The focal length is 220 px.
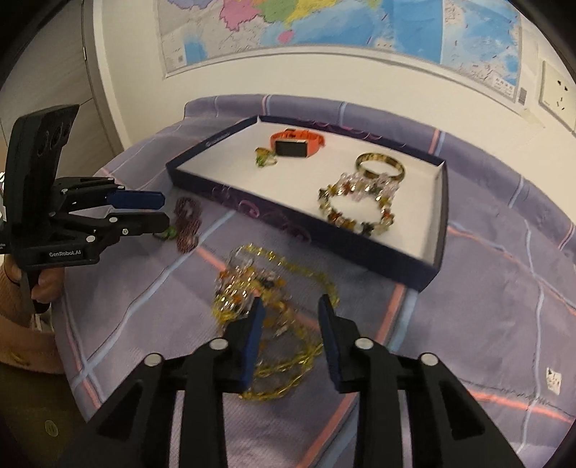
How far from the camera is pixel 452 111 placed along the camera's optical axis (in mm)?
221

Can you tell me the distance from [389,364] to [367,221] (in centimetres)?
14.4

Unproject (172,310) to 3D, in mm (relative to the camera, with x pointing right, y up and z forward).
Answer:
(-86, -45, 142)

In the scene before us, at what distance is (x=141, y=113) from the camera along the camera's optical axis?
732 millimetres

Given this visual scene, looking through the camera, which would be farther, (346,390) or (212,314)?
(212,314)

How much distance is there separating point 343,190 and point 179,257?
0.17 m

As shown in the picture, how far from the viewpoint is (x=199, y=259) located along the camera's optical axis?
17.1 centimetres

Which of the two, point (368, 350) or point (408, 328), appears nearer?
point (368, 350)

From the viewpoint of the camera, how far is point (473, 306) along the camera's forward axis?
125 mm

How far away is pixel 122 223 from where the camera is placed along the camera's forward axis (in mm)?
132

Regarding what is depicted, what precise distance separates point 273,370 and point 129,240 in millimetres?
195

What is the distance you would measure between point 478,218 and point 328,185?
0.18m

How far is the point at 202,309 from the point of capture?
0.468ft

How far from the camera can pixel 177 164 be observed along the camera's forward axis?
240 millimetres

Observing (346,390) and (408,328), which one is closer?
(346,390)

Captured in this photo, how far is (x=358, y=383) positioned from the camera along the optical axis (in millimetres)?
64

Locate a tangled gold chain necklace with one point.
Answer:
(267, 288)

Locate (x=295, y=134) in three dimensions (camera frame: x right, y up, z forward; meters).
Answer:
(0.008, 0.165, 0.289)
